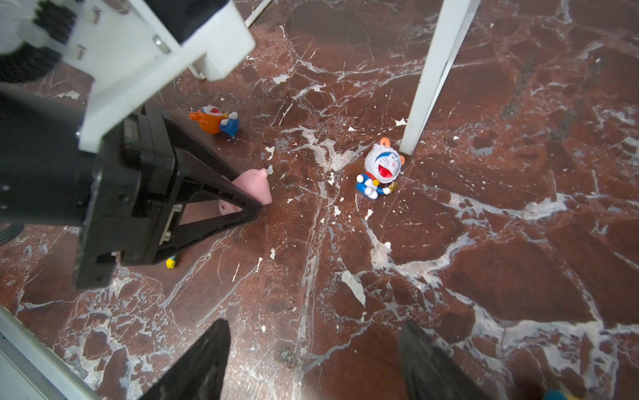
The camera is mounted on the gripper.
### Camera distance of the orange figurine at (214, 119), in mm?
245 millimeters

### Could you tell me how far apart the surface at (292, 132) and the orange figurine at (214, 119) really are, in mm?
85 millimeters

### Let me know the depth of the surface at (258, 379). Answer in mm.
167 millimeters

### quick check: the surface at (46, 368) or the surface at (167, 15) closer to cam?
the surface at (167, 15)

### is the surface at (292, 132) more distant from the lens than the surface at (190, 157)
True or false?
true

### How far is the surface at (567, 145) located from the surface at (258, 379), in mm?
311 millimeters

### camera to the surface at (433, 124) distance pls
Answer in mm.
224 millimeters

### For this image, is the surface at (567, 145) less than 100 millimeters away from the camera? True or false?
false

